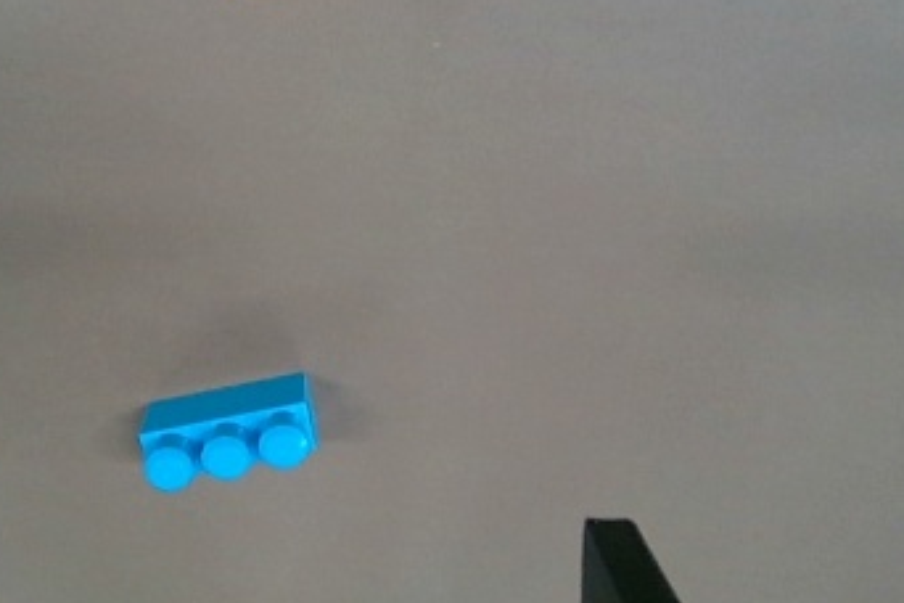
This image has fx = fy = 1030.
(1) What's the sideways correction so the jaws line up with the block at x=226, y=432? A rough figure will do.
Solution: 6 centimetres to the left
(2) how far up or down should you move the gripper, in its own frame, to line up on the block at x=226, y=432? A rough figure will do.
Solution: 12 centimetres down
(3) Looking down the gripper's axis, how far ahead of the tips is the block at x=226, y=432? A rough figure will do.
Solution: 38 centimetres
